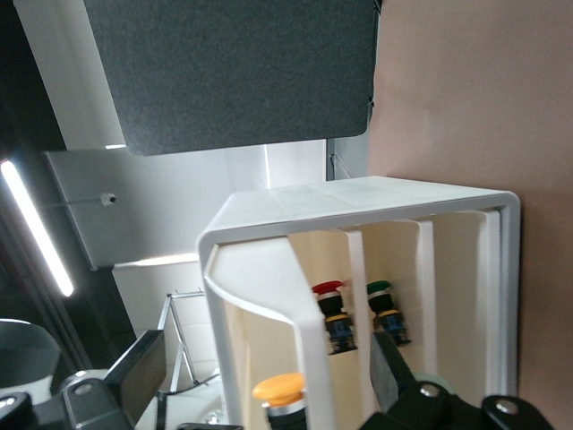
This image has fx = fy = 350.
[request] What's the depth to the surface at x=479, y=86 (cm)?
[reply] 35.8 centimeters
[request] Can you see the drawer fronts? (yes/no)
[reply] No
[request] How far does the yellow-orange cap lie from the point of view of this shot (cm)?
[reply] 29.6 centimeters
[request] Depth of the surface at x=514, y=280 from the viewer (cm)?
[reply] 32.6 centimeters
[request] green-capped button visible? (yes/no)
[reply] Yes
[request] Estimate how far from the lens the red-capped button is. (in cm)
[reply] 38.9 centimeters
